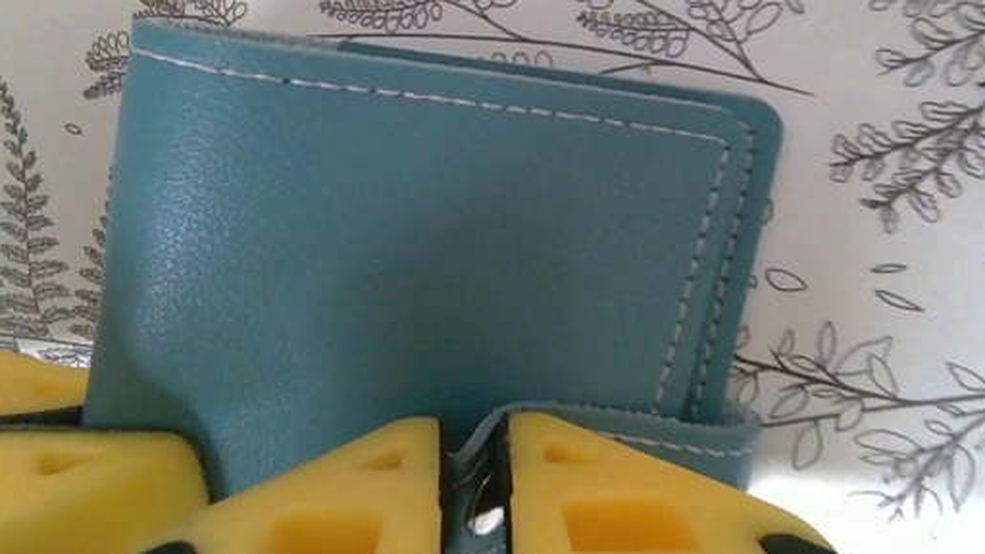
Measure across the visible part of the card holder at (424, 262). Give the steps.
Physical span ~ 7.9 cm
Edges: (107, 250), (739, 320)
Span in pixels = sqrt((739 - 107)**2 + (320 - 250)**2) = 636 px
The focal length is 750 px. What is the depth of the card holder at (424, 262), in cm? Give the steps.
Depth = focal length * physical span / span in pixels = 750 * 7.9 / 636 = 9.3 cm
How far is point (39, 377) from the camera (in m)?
0.09
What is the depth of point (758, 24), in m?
0.10
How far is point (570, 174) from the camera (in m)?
0.09
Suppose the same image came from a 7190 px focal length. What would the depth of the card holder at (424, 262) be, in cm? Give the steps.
Depth = focal length * physical span / span in pixels = 7190 * 7.9 / 636 = 89.3 cm
